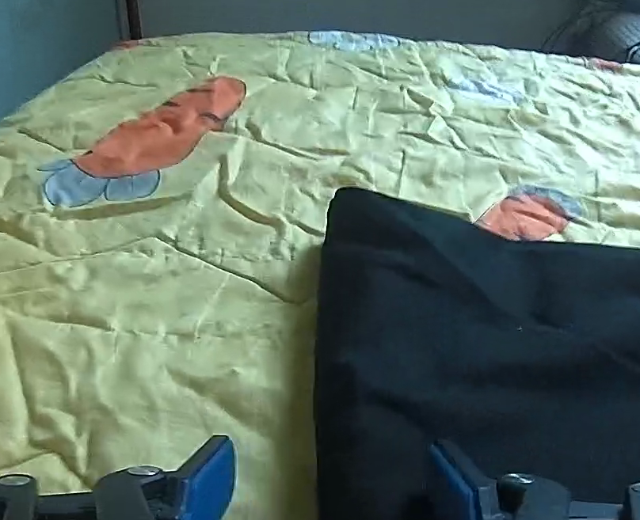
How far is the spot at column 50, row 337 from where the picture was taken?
0.251m
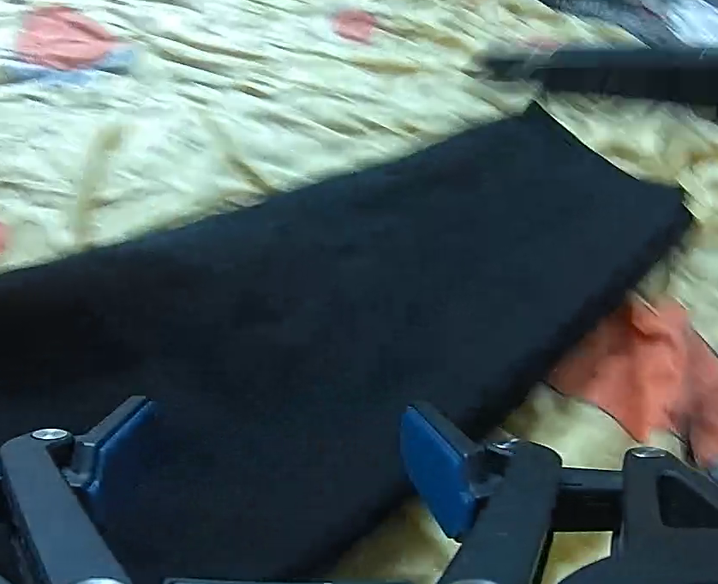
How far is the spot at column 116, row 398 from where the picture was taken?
0.210m
